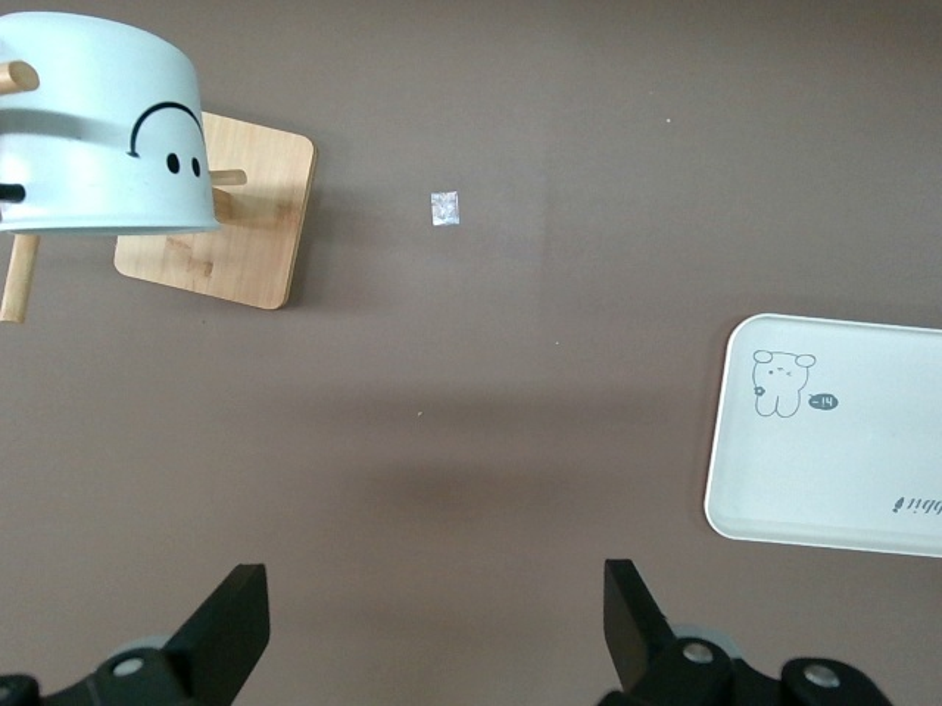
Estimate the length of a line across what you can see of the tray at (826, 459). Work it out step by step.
Real span ~ 22.1 cm
Edges: (821, 546), (841, 320)
Span in the image = sqrt((841 - 821)**2 + (546 - 320)**2) = 227 px
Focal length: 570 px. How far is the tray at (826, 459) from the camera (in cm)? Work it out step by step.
Depth = focal length * real span / span in the image = 570 * 22.1 / 227 = 55.5 cm
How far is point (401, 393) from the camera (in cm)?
54.4
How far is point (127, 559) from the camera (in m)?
0.568
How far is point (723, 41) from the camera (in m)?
0.503
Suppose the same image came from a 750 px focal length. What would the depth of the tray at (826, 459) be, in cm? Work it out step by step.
Depth = focal length * real span / span in the image = 750 * 22.1 / 227 = 73.0 cm
